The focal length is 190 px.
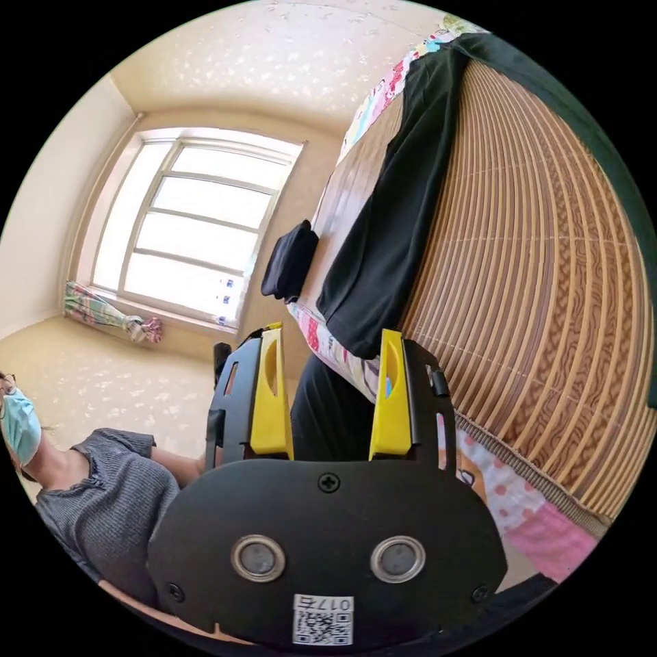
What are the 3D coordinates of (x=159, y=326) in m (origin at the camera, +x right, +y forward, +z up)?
(-1.499, 1.292, 0.079)

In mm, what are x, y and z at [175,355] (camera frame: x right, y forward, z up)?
(-1397, 1407, -180)

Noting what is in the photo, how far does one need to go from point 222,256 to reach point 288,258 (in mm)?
1212

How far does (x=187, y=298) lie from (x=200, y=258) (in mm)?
395

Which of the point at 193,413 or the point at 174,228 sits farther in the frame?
the point at 174,228

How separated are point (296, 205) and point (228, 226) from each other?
66.7 centimetres

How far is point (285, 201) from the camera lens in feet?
4.432

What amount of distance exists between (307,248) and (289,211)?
0.946 meters

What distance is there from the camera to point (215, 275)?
1536mm

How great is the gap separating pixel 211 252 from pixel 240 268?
1.120 feet

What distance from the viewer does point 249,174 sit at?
1380 mm

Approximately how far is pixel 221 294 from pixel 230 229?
0.618m

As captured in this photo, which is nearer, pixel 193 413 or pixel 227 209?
pixel 193 413

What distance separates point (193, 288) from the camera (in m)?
1.510

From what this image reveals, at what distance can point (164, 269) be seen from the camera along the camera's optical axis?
1.381 meters

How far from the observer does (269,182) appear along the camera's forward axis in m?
1.457

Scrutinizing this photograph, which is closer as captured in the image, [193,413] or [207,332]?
[193,413]

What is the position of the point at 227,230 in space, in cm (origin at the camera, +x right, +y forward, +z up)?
(-94.2, 147.7, 97.8)

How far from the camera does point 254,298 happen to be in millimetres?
1530

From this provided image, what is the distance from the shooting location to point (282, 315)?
1.626m

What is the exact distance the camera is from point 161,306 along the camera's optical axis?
1430mm
